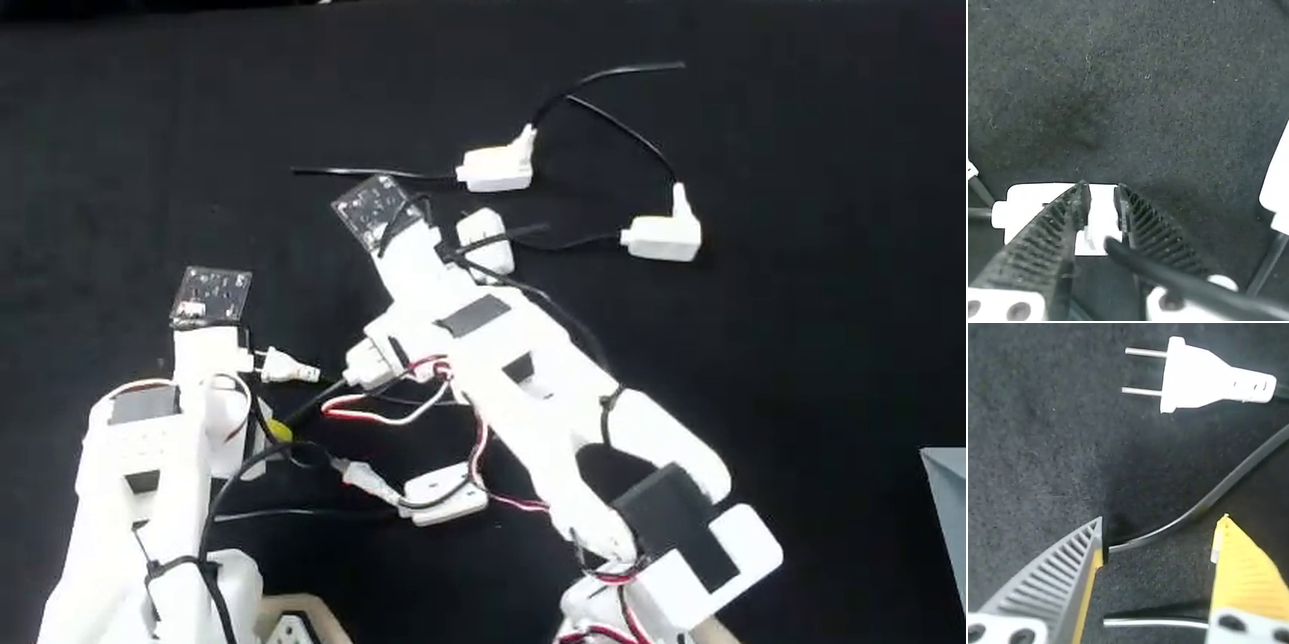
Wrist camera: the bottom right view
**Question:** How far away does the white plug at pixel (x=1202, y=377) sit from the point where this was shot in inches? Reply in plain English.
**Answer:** The camera is separated from the white plug at pixel (x=1202, y=377) by 4.0 in.

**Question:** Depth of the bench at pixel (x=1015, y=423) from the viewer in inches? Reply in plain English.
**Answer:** By my estimate, the bench at pixel (x=1015, y=423) is 4.7 in from the camera.

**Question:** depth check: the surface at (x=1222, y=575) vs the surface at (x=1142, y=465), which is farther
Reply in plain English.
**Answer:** As for the surface at (x=1222, y=575) and the surface at (x=1142, y=465), the farther away is the surface at (x=1142, y=465).

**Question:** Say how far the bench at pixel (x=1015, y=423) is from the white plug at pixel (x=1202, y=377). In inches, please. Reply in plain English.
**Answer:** A straight line from the bench at pixel (x=1015, y=423) to the white plug at pixel (x=1202, y=377) would be 2.8 in long.

